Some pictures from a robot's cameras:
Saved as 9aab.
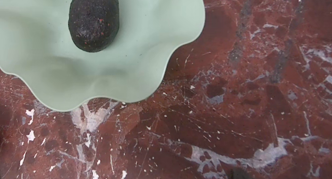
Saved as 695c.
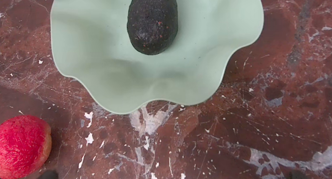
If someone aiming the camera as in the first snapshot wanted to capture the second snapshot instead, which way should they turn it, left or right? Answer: Left
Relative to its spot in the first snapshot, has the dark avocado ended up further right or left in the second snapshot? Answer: Right
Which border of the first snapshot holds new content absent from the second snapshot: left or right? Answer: Right
